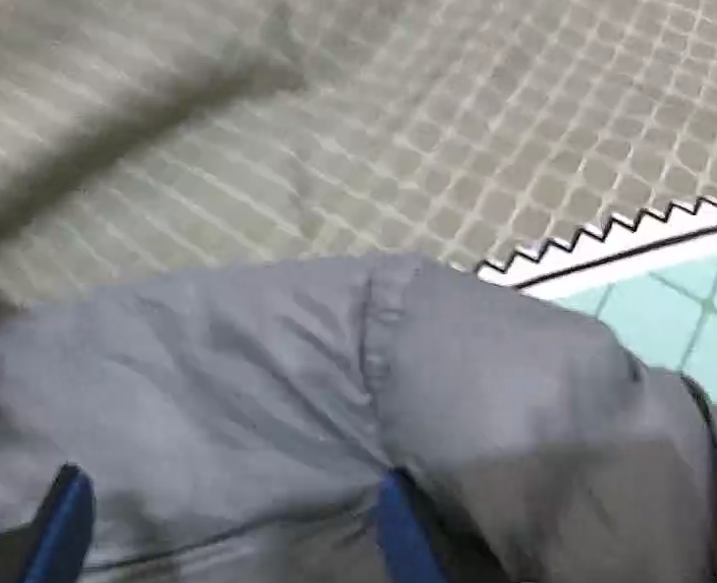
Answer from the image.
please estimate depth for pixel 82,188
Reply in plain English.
Estimated at 0.210 meters.
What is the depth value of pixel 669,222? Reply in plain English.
0.143 meters.
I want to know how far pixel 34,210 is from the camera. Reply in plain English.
0.206 meters or so.
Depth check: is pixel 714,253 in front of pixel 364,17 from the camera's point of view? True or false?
True
